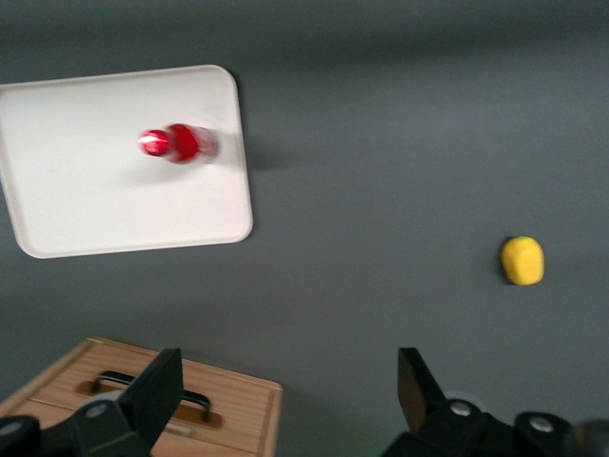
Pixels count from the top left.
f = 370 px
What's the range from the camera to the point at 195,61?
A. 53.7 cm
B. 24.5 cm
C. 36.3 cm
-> A
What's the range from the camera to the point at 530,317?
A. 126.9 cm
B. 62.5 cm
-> B
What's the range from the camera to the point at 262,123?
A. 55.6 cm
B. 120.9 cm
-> A
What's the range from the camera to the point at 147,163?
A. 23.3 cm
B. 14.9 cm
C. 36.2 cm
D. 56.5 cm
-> D
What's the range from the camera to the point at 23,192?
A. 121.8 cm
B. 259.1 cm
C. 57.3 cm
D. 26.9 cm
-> C
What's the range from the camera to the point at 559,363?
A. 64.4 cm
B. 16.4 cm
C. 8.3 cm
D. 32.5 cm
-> A
